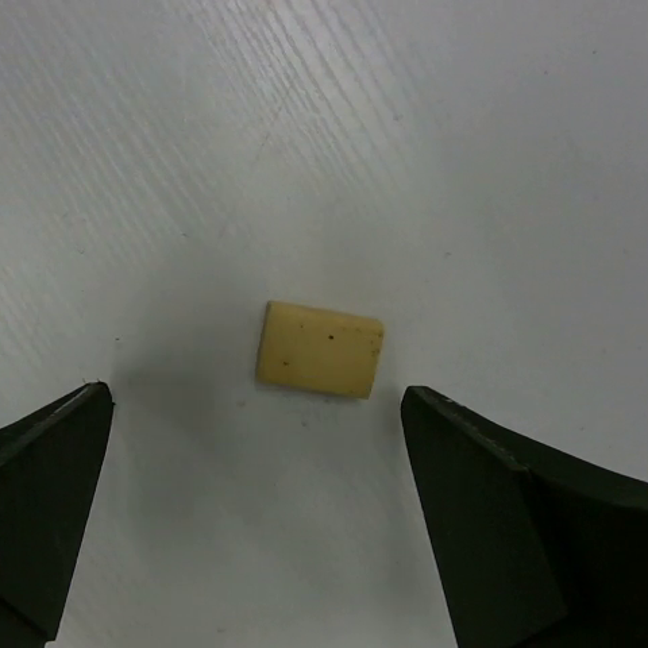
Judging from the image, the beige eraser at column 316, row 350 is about 3.2 cm long.
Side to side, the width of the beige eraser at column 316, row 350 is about 2.2 cm.
